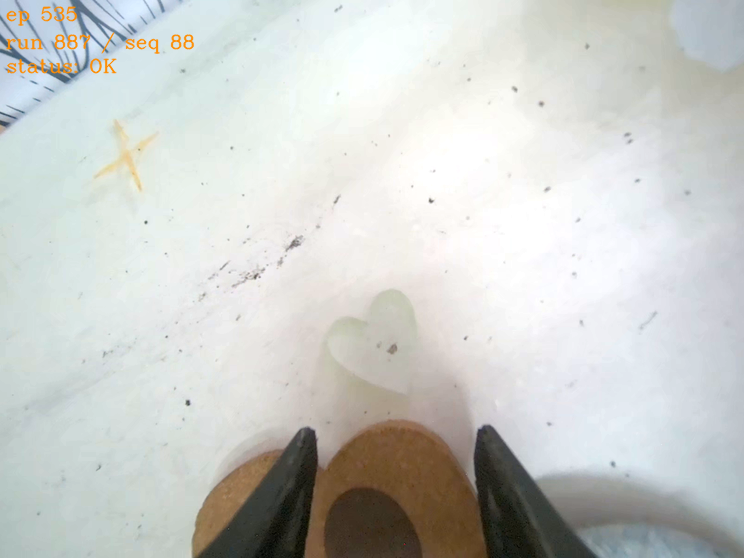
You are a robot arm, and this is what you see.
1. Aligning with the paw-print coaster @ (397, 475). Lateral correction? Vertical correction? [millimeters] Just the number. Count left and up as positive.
[-1, -12]
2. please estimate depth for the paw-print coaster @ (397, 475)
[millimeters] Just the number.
99
